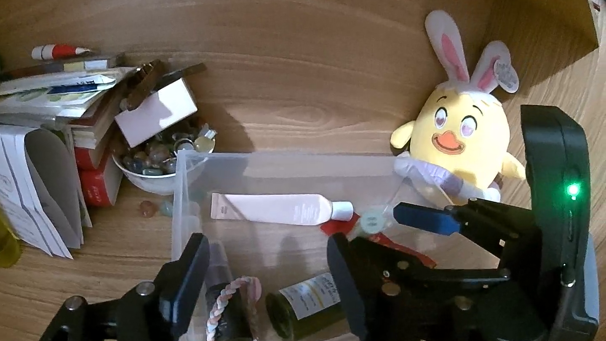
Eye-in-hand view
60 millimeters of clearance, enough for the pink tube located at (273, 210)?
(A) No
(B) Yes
B
